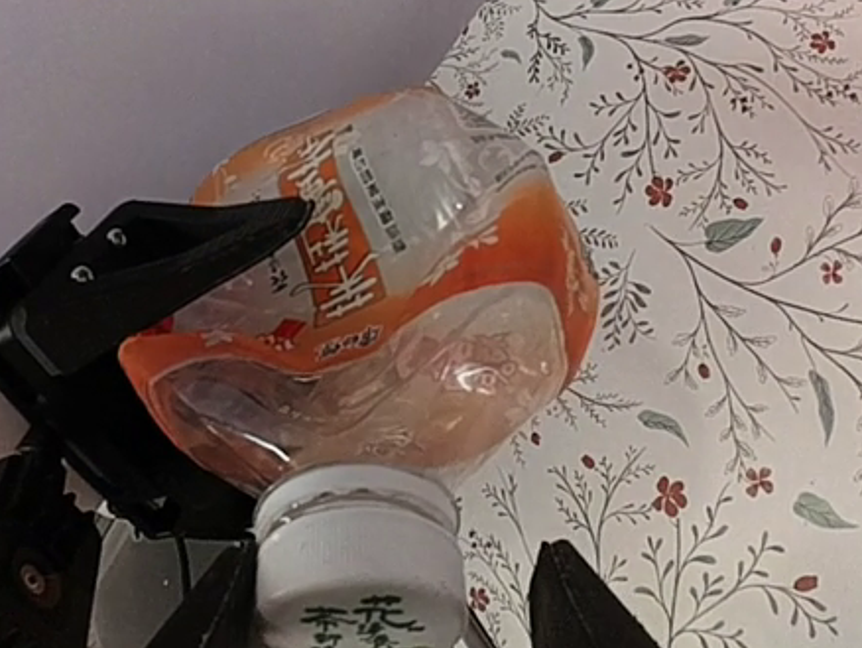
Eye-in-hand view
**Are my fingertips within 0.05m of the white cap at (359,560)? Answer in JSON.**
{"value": true}

